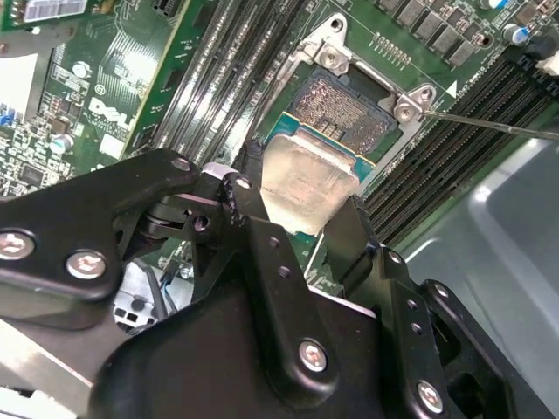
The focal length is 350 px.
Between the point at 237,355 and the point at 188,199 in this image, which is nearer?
the point at 237,355

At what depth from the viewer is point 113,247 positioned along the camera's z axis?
67 mm

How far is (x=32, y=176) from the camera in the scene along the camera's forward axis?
204 mm

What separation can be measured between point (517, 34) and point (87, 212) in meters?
0.18

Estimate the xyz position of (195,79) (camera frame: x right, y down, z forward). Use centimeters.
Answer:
(-4.0, -6.2, 16.7)

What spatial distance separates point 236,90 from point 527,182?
0.16m

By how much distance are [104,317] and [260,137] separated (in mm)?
136

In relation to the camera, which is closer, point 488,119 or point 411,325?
point 411,325

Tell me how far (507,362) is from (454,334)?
0.55 inches

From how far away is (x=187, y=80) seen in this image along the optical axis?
167 mm

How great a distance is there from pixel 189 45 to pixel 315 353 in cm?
13.7

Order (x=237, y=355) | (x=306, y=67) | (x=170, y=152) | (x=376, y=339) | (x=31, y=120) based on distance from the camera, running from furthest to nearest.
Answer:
(x=31, y=120)
(x=306, y=67)
(x=170, y=152)
(x=376, y=339)
(x=237, y=355)

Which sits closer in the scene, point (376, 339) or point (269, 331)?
point (269, 331)

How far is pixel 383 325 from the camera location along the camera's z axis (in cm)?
8.8

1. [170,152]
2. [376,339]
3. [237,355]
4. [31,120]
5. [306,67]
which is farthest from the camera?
[31,120]

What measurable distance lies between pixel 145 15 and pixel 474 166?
7.17 inches

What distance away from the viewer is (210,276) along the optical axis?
98 mm

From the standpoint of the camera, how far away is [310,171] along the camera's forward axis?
0.14 metres

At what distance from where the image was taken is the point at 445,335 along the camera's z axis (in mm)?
102

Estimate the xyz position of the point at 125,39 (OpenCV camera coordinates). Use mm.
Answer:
(-71, -79, 161)

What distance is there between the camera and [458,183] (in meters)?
0.20

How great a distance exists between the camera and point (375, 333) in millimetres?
87

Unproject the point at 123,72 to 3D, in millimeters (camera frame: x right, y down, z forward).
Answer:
(-76, -66, 169)
